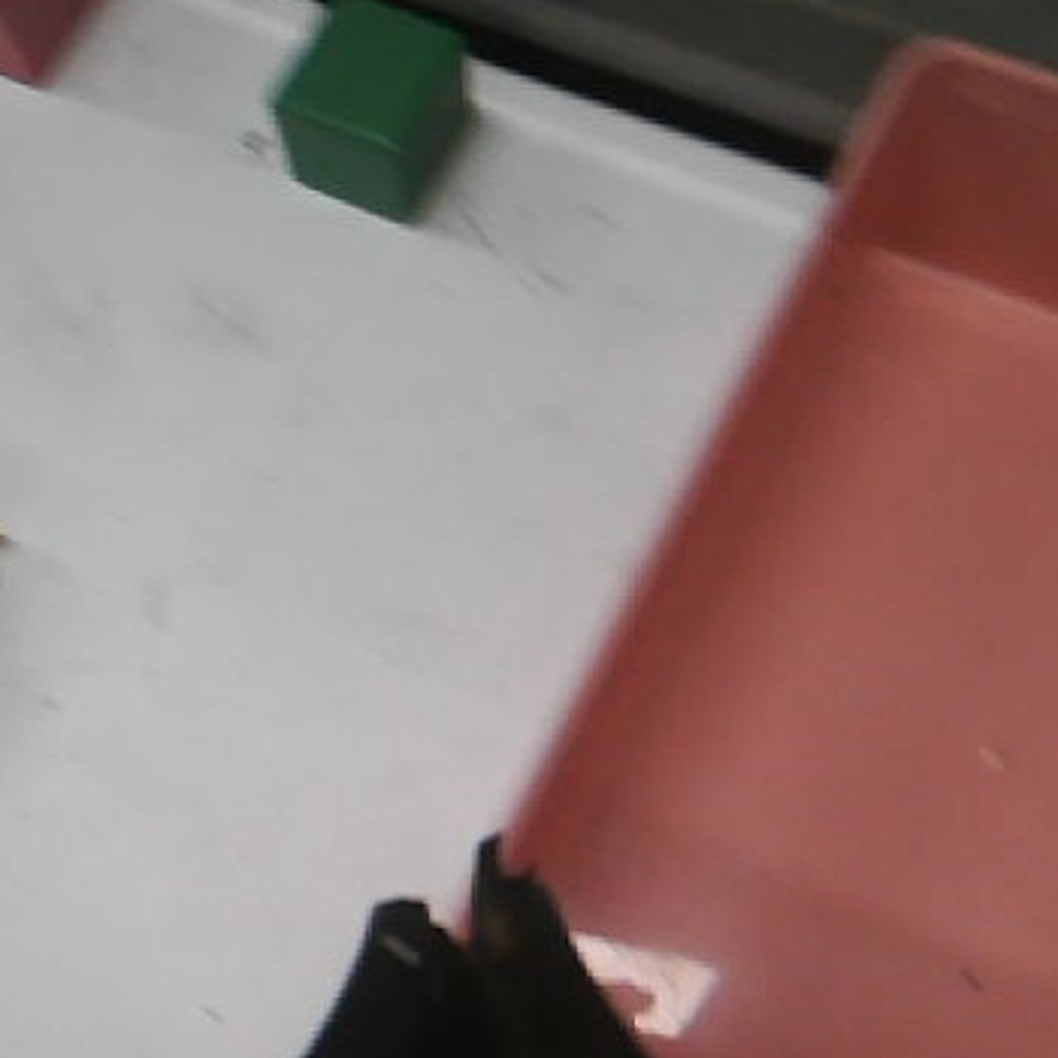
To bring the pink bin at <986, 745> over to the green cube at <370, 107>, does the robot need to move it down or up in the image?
up
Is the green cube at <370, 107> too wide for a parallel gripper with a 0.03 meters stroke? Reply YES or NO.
YES
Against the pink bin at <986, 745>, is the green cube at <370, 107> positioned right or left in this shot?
left
